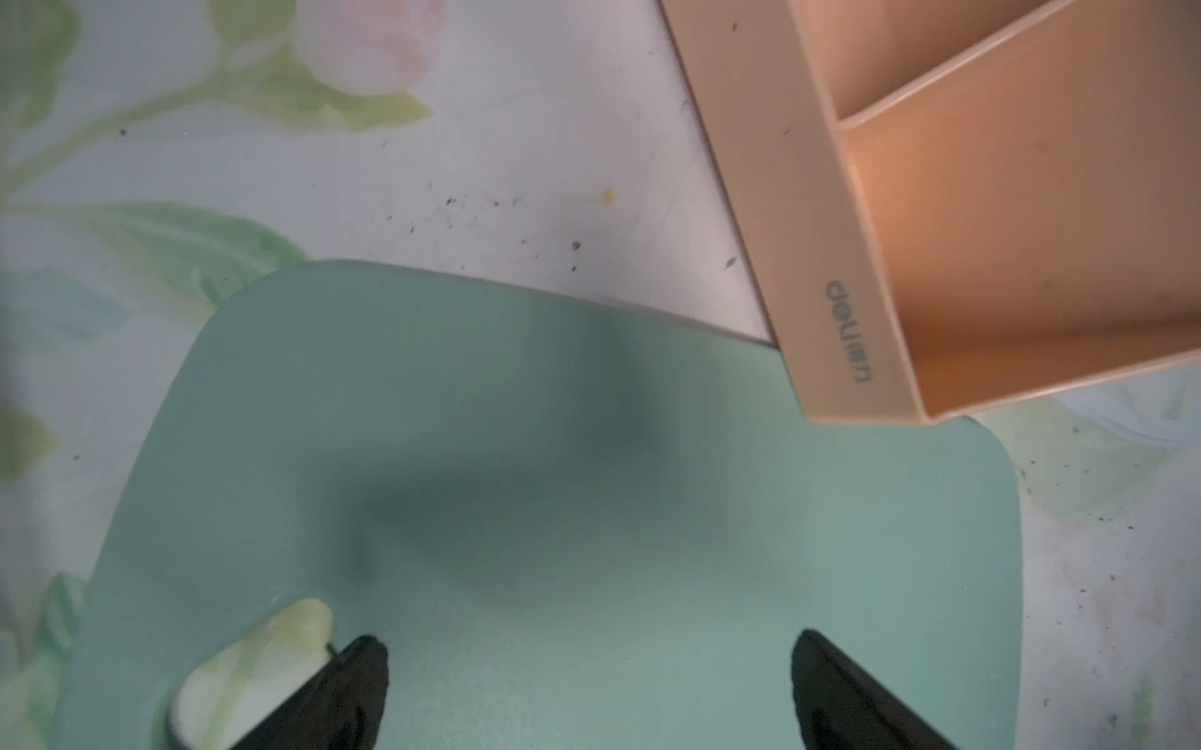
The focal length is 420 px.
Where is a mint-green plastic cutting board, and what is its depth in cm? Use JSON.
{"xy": [552, 490], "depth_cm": 13.7}
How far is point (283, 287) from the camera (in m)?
0.117
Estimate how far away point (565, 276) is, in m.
0.141
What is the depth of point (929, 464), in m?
0.188
